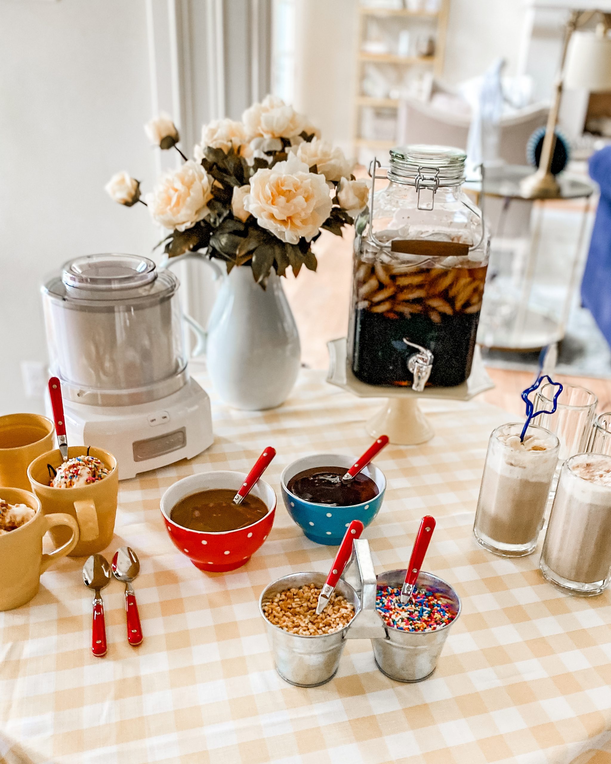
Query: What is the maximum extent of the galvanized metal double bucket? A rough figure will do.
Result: 0.19 m
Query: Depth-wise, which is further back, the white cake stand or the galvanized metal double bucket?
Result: the white cake stand
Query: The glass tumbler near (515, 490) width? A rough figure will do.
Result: 0.08 m
